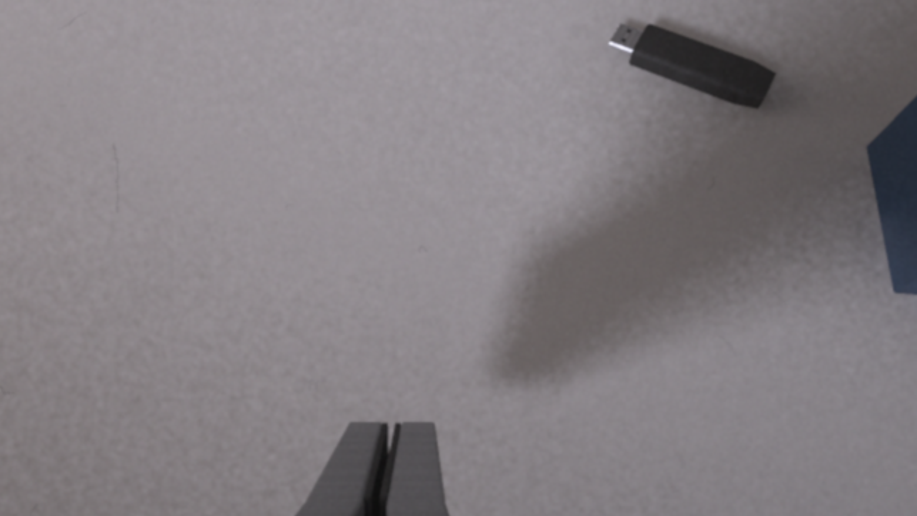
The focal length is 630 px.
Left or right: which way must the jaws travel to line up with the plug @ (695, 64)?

Confirmed: right.

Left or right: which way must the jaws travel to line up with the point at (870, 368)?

Confirmed: right.

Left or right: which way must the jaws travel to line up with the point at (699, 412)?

Confirmed: right.

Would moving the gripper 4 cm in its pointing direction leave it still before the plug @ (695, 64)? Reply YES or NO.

YES

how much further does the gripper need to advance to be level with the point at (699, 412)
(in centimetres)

Something like 3.4 cm.

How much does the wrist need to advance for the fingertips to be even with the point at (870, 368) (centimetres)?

3.7 cm along the approach axis.

